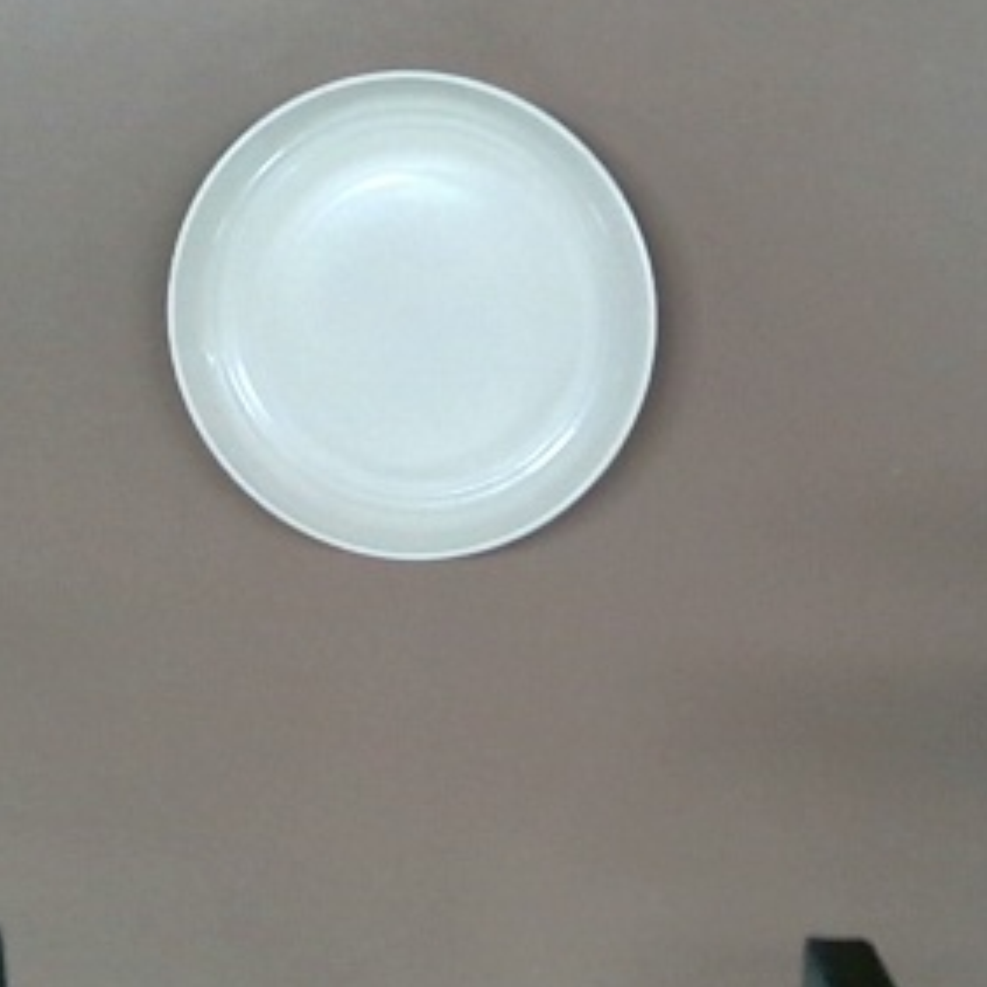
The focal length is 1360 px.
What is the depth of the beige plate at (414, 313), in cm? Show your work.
Real size ≈ 20.2 cm
Edge pixels: (166, 316), (659, 316)
Size in the image = 659 − 166 = 493 px
Depth = focal length × real size / size in the image = 1360 × 20.2 / 493 = 55.7 cm
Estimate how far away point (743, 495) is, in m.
0.586
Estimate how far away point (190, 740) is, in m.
0.627
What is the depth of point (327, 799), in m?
0.630
